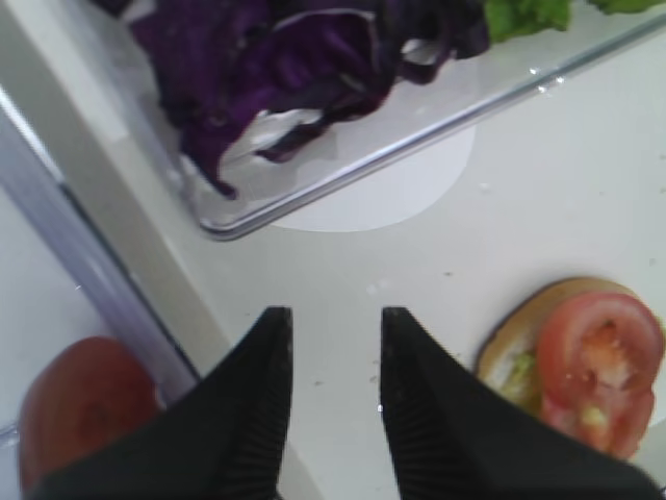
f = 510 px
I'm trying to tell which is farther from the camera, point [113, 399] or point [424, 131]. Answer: point [424, 131]
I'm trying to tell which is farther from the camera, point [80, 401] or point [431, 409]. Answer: point [80, 401]
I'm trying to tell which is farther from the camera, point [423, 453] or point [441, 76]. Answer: point [441, 76]
